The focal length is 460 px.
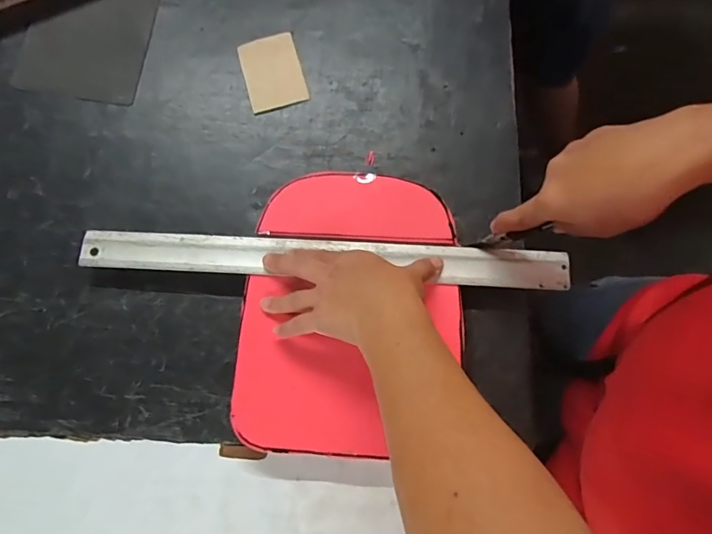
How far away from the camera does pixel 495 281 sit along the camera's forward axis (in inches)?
18.01

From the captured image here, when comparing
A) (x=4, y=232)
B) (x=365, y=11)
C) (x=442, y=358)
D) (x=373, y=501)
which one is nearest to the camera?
(x=442, y=358)

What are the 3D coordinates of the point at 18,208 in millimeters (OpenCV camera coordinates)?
(-378, -65, 514)

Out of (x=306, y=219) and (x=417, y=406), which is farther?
(x=306, y=219)

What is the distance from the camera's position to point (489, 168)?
0.515 m

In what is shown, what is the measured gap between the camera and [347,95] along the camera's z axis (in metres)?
0.543

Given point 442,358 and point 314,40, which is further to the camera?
point 314,40

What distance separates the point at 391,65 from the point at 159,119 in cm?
28.2

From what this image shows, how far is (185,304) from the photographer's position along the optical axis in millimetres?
489

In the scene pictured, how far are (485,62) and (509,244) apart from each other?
243 millimetres

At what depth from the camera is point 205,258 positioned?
473mm

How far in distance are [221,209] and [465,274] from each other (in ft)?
0.895

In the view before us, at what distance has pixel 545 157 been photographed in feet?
3.882

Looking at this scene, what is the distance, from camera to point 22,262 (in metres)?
0.501

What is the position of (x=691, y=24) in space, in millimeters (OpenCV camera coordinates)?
(1025, -741, 1398)

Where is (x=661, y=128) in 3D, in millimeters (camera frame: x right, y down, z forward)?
(203, -92, 305)

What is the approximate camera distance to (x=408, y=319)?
12.85 inches

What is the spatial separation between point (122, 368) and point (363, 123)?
37.5cm

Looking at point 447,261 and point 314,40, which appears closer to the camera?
point 447,261

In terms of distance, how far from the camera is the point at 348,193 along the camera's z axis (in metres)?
0.481

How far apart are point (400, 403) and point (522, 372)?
0.236m

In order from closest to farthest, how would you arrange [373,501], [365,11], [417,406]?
[417,406] → [373,501] → [365,11]

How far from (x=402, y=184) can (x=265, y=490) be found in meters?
0.338
